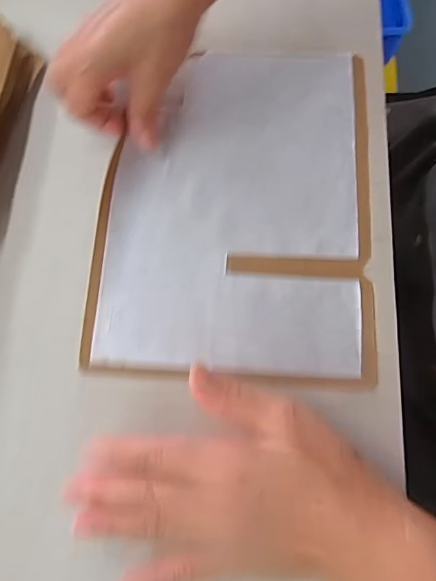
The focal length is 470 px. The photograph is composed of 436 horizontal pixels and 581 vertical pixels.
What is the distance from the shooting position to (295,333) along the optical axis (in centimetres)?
32.8

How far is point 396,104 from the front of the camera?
1.510 ft

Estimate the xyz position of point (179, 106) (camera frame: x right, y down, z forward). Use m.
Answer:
(-0.030, -0.148, 0.348)

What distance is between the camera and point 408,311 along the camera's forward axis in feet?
1.35

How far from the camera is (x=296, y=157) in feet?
1.12

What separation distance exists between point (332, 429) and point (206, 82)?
257 mm

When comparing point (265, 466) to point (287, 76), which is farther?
point (287, 76)

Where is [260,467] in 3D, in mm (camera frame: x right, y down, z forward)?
(26, 85, 287)

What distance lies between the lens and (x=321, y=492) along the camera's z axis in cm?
28.1

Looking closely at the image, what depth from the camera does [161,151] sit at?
344mm

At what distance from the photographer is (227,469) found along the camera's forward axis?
11.49 inches

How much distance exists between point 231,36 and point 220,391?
26.0 cm

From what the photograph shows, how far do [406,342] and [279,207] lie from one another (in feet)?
0.56

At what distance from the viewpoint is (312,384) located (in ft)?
1.07

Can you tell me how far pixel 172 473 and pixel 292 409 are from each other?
0.07m

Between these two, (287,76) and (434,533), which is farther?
(287,76)

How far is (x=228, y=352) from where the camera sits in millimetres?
333

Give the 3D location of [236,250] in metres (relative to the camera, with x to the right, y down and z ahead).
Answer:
(0.016, -0.035, 0.338)

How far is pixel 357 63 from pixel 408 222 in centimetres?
15.7

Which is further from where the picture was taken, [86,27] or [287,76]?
[287,76]

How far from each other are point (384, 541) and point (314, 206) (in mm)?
193
